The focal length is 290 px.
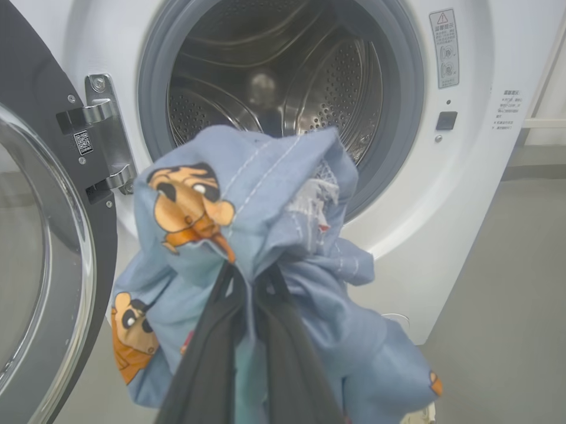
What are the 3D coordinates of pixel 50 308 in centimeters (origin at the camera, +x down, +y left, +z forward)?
(8.2, 19.6, 22.7)

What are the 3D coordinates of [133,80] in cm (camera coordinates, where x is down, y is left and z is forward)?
(-14.2, 16.1, 29.4)

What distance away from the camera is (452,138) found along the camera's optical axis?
15.25 inches

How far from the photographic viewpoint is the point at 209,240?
0.09 meters

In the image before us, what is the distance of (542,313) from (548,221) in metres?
0.48

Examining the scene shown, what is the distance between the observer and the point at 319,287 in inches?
3.89

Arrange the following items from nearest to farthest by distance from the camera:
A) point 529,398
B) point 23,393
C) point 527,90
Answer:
1. point 23,393
2. point 527,90
3. point 529,398

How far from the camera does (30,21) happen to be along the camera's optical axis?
234 millimetres

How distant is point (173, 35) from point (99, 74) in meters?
0.09

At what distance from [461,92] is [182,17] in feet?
1.07

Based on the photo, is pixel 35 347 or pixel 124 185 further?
pixel 124 185

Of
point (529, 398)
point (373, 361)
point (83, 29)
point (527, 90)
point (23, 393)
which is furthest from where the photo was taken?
point (529, 398)

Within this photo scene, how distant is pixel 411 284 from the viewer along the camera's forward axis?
501mm

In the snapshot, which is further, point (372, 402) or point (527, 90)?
point (527, 90)

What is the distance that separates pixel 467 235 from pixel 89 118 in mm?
523

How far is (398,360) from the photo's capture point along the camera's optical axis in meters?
0.11

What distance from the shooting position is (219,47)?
553mm

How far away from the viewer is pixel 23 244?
22.7 cm

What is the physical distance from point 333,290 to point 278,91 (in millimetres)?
604

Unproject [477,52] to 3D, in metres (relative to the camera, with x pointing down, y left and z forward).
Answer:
(-0.179, -0.218, 0.330)

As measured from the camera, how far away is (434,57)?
1.089ft

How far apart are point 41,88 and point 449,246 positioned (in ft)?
1.77

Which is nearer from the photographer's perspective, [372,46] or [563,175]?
[372,46]
